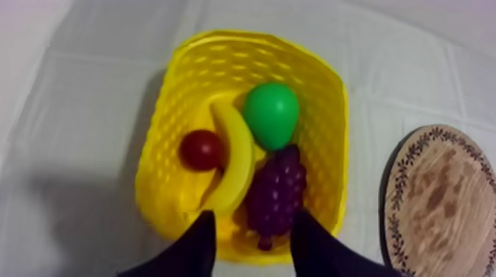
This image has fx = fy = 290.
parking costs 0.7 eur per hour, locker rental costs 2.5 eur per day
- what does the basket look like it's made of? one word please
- plastic
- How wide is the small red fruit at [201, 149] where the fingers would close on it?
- roughly 5.0 centimeters
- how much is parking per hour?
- parking costs 0.7 eur per hour.
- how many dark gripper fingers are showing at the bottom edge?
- there are two gripper fingers showing.
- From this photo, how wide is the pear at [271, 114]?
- roughly 6.9 centimeters
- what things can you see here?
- there's a yellow basket holding a banana, a green pear-shaped fruit, a small red fruit and purple grapes, plus a round board with a patterned rim and dark gripper fingers.
